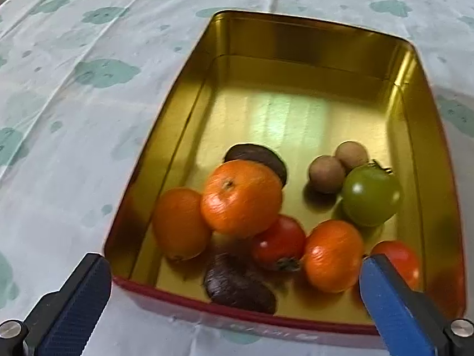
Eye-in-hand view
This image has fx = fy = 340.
> What's the grasp width for the large orange @ <242, 198>?
(a) 32.8 cm
(b) 3.9 cm
(c) 7.9 cm
(d) 16.1 cm
(b)
> Please tell me the depth of the dark fruit @ <230, 286> as seen from the camera.
(a) 14.7 cm
(b) 3.2 cm
(c) 6.9 cm
(d) 1.5 cm
(a)
> For this photo, is the large orange @ <242, 198> or the green tomato closer to the camera?
(a) the large orange
(b) the green tomato
(a)
> Report the point-to-point distance between the large orange @ <242, 198> and the big orange @ <183, 236>.
(a) 8.5 cm
(b) 18.0 cm
(c) 4.0 cm
(c)
